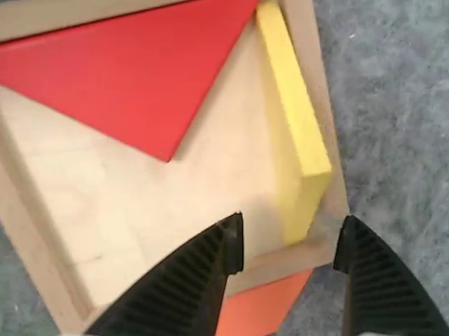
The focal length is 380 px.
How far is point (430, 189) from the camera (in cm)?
17.9
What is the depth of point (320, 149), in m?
0.123
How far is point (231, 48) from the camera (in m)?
0.133
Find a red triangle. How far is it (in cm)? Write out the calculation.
Pixel: (132, 75)
Edge pixels: (126, 15), (159, 157)
Size in the image = sqrt((159 - 126)**2 + (157 - 15)**2) = 146 px
True size ~ 4.8 cm
Depth = focal length * true size / size in the image = 380 * 4.8 / 146 = 12.5 cm
